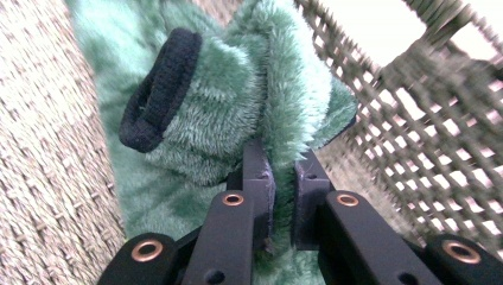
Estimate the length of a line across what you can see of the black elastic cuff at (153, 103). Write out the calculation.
True size ≈ 6.4 cm
Edge pixels: (130, 148), (192, 32)
Size in pixels = √((192 - 130)² + (148 - 32)²) = 132 px
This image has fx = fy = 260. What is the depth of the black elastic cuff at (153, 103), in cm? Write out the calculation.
Distance = focal length × true size / size in pixels = 260 × 6.4 / 132 = 12.6 cm
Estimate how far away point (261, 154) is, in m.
0.096
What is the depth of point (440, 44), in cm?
10.0
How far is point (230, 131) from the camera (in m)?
0.120
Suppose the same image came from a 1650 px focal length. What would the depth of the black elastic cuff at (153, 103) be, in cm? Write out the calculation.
Distance = focal length × true size / size in pixels = 1650 × 6.4 / 132 = 80.0 cm
